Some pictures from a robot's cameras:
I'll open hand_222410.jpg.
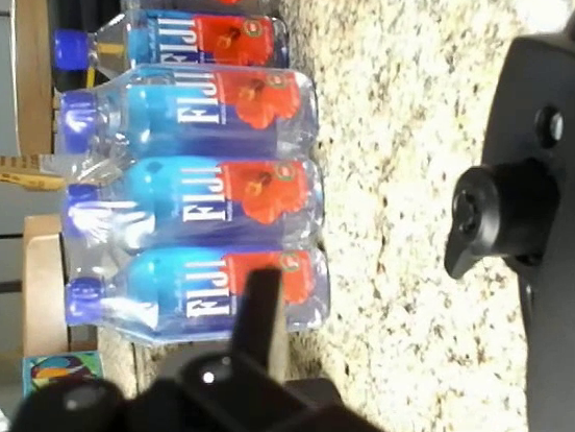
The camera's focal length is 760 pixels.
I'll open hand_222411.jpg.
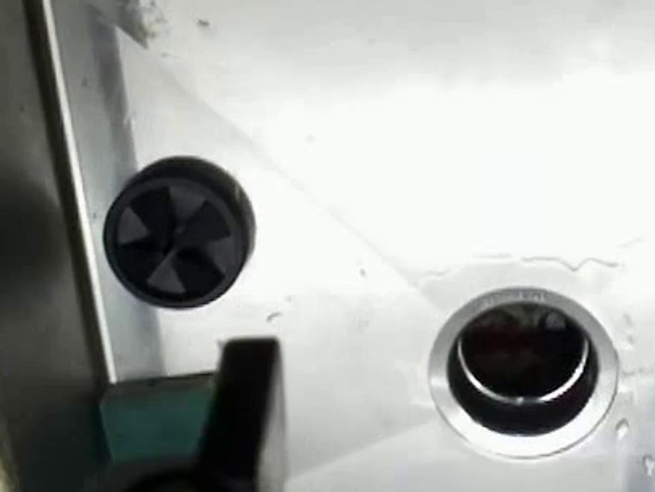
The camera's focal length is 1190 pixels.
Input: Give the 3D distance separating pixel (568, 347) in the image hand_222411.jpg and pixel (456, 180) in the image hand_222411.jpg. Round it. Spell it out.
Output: Five inches
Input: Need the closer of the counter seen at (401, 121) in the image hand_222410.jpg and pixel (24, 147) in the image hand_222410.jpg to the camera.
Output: The counter seen at (401, 121) in the image hand_222410.jpg
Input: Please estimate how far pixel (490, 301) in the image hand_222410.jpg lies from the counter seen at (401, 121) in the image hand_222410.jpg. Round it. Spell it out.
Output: Five inches
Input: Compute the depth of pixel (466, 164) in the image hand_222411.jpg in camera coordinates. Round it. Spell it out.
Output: Twenty-seven inches
